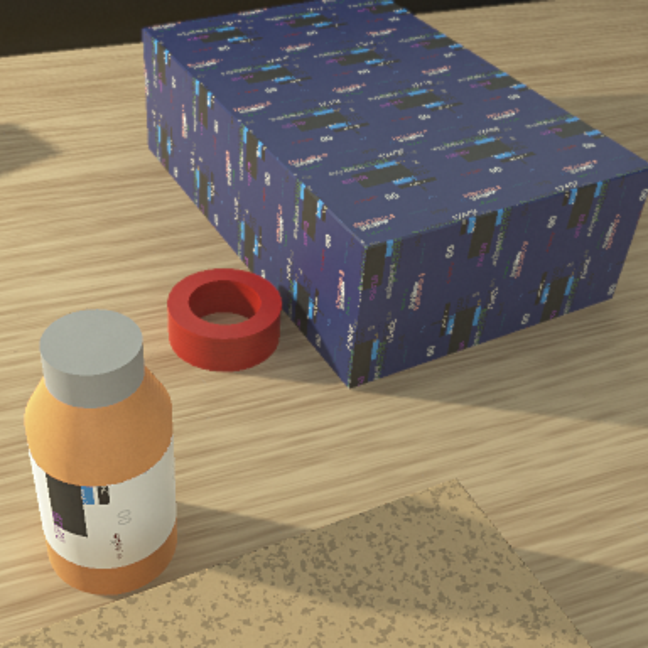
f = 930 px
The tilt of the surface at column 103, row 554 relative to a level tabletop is 90°.
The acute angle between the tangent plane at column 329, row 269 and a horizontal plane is 90°.
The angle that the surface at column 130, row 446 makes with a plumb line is 27°.
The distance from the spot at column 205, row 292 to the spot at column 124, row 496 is 0.155 metres.
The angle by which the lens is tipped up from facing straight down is 51°.
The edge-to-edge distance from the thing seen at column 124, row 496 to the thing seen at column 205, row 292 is 0.073 metres.
